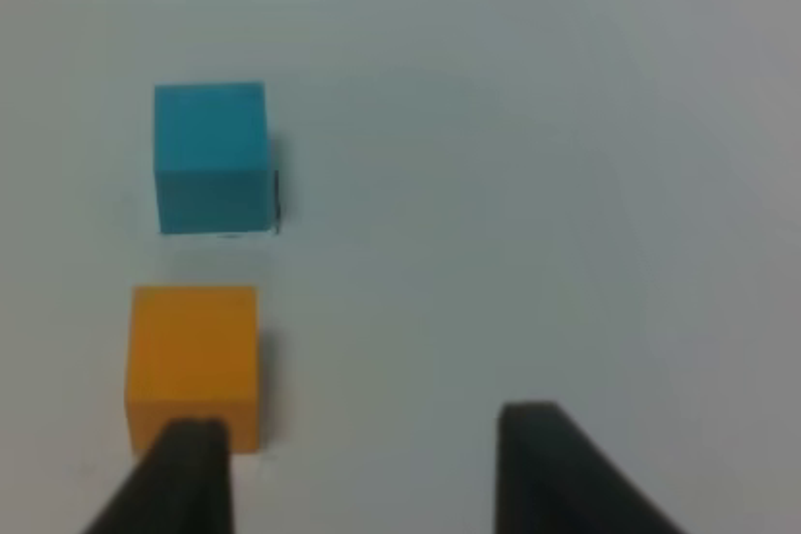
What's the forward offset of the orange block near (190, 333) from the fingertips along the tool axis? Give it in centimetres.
21.6 cm forward.
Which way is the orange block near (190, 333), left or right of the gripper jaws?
Left, as far as I can tell.
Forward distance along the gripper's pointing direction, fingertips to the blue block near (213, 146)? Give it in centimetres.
About 28.0 cm, forward only.
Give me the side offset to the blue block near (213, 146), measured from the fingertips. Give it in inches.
From here, 1.4 in left.
